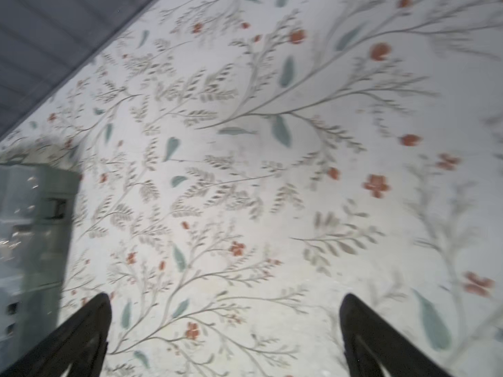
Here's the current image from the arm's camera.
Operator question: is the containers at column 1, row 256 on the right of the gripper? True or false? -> False
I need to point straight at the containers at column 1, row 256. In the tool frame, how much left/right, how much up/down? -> Left 0.297 m / down 0.141 m
